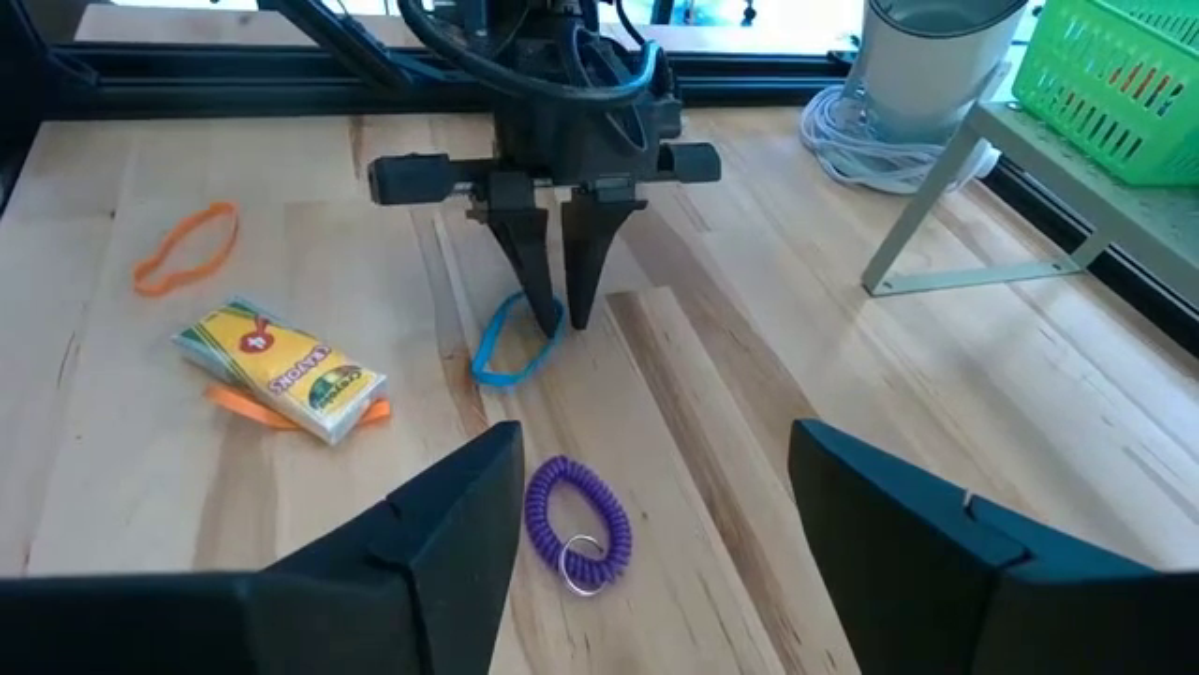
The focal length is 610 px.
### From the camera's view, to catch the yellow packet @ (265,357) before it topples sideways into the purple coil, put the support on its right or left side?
right

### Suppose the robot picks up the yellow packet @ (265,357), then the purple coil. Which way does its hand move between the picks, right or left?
right

